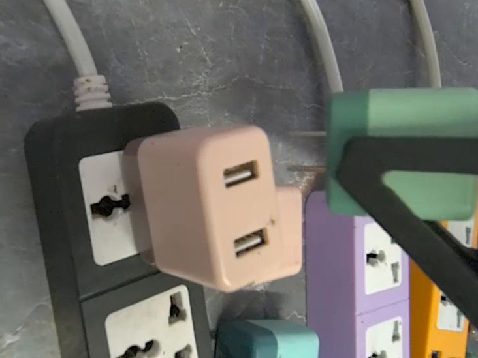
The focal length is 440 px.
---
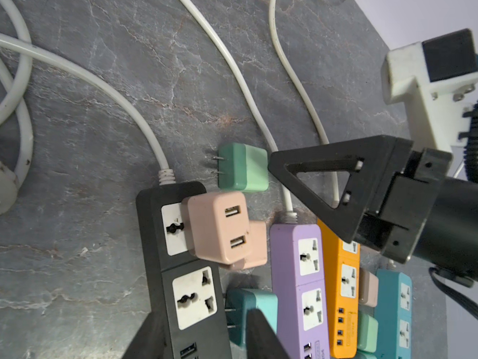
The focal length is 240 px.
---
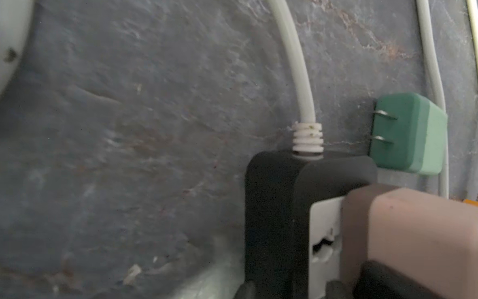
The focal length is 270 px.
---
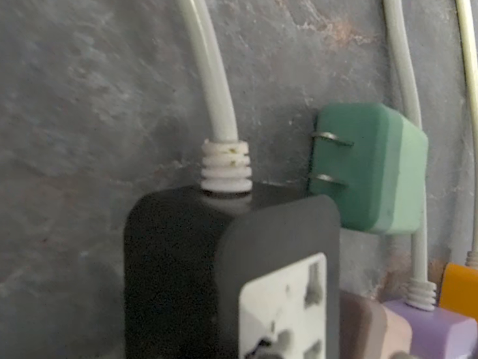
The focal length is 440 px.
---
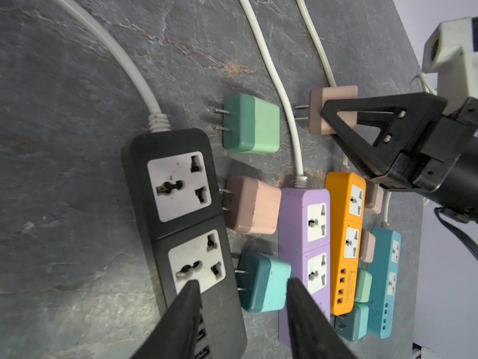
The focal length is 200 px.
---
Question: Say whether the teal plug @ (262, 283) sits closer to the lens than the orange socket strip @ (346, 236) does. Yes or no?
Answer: Yes.

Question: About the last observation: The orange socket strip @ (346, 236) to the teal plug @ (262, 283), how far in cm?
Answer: 13.4

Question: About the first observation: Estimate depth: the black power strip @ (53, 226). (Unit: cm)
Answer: 13.9

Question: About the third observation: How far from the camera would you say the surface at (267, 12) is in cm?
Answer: 11.5

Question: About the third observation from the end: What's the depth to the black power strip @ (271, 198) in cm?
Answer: 9.9

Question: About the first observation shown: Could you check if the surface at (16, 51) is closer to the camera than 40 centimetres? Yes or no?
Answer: Yes.

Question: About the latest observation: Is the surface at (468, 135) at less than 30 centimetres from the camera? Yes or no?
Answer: Yes.

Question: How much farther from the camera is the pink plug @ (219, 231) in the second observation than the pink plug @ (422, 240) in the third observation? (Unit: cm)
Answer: 7.2

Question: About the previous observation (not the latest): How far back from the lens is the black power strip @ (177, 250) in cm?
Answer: 9.4

